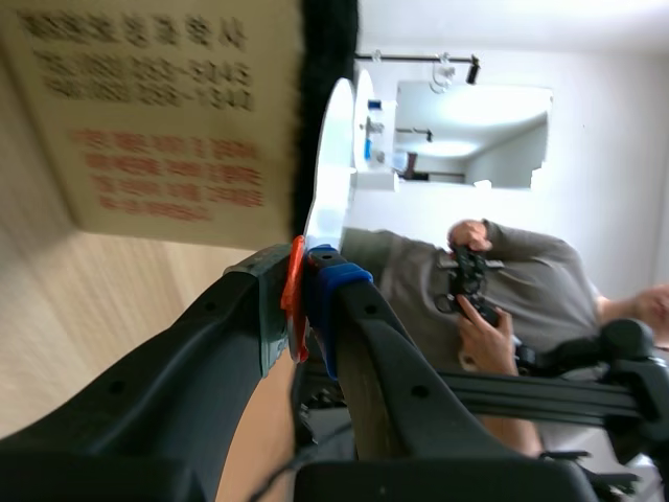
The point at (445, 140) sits 2.48 metres from the camera.
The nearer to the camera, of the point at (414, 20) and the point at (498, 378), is the point at (498, 378).
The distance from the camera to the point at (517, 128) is 2.39 metres.
